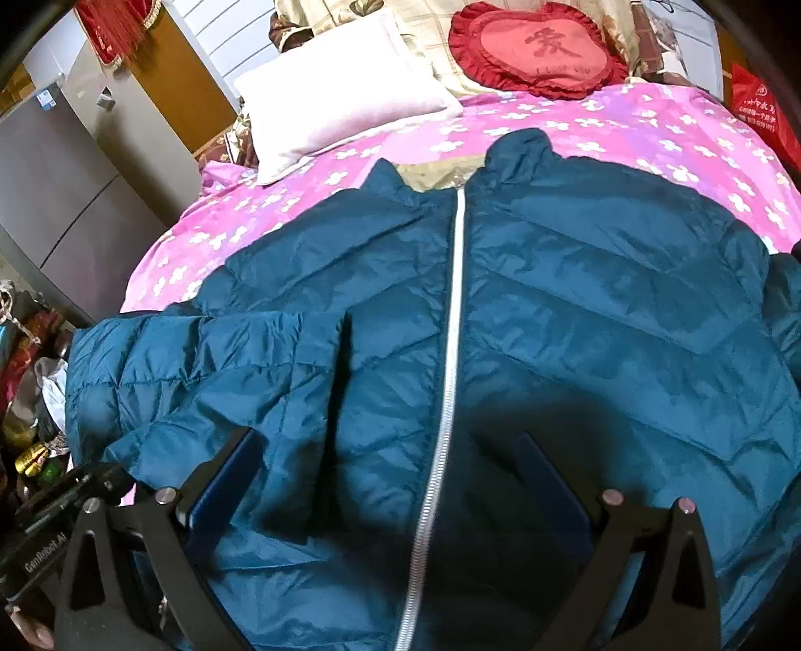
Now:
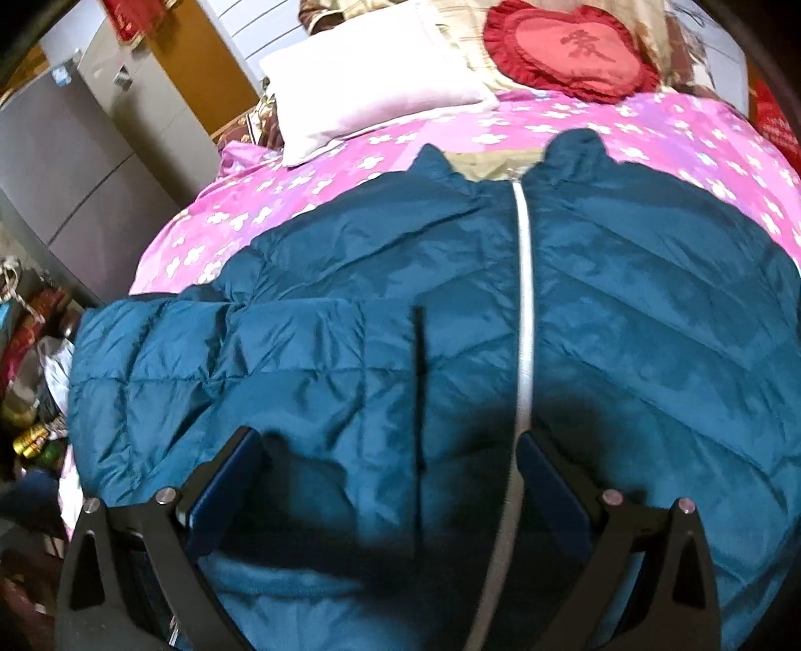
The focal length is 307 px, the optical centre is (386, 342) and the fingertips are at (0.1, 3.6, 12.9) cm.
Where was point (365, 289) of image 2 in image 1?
[315, 301]
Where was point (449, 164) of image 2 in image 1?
[399, 176]
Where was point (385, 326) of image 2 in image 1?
[315, 333]
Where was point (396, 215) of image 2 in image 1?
[345, 230]
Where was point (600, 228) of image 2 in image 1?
[534, 226]
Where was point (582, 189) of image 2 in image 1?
[520, 189]
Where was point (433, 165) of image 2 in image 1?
[383, 180]
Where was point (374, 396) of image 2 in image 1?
[298, 385]
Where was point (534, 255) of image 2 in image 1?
[466, 258]
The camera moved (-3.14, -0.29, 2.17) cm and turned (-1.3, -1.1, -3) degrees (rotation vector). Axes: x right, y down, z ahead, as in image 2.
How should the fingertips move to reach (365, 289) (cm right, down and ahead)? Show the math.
In image 1: (315, 301)
Lens distortion: small
With the camera's turn undone = (315, 301) rotated by (1.3, 1.1, 3) degrees = (323, 291)
Parallax in x = 323 - 365 = -42 px
Pixels from centre = 323 - 386 = -63 px
Depth = (focal length * move right - pixels from centre * move ahead) / parallax = (307 * (-3.14) - (-63) * 2.17) / (-42) = (-963.98 - (-136.71)) / (-42) = -827.27 / (-42) = 19.7 cm
Right of the camera = (x - centre x) * depth / focal length = (365 - 386) * 19.7 / 307 = -1.3 cm
Down from the camera = (y - centre y) * depth / focal length = (289 - 342) * 19.7 / 307 = -3.4 cm
From the fingertips = (right, down, depth) - fingertips = (-1.3, -3.4, 19.7) - (0.1, 3.6, 12.9) = (-1.4, -7.0, 6.8) cm
Would the fingertips close on that exact spot? no
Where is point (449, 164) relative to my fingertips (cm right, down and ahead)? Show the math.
In image 1: (399, 176)
Lens distortion: too large to triangulate
Depth by eye ~ 23.7 cm
Right of the camera ~ 5.6 cm
Down from the camera ~ -15.9 cm
From the fingertips = (right, down, depth) - fingertips = (5.6, -15.9, 23.7) - (0.1, 3.6, 12.9) = (5.5, -19.5, 10.8) cm
Would the fingertips close on that exact spot? no
